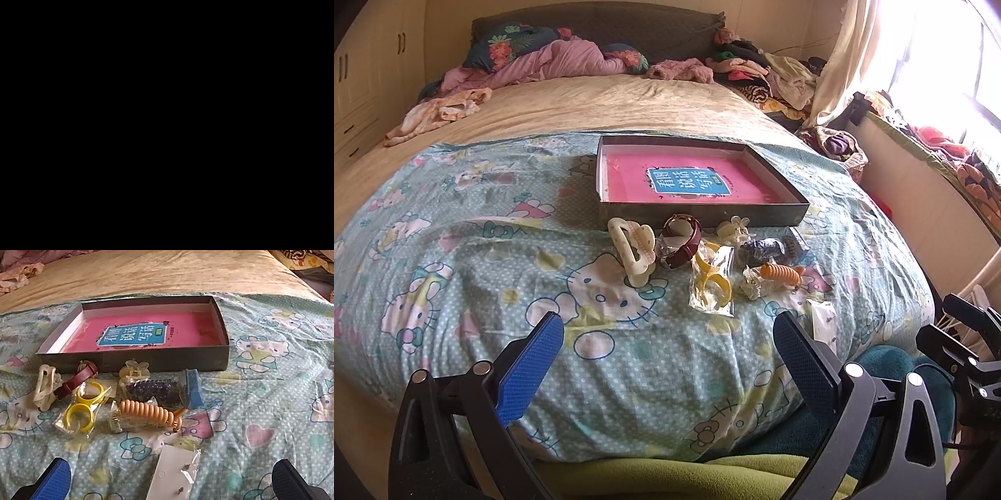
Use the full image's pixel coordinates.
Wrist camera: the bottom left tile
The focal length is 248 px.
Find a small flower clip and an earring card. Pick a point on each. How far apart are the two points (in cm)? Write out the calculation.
Small flower clip: pixel (134, 369), depth ≈ 33.7 cm
Earring card: pixel (174, 479), depth ≈ 23.3 cm
Gap in the image plane ≈ 12.9 cm
Depth gap = 33.7 - 23.3 = 10.4 cm
Straight-line distance = √(gap in the image plane² + depth gap²) = √(12.9² + 10.4²) = 16.6 cm
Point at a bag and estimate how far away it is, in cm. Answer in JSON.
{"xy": [156, 390], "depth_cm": 31.1}
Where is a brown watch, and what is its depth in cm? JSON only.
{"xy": [78, 381], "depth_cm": 30.6}
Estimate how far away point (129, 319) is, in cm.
50.1
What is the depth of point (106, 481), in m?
0.243
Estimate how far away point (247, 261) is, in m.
0.944
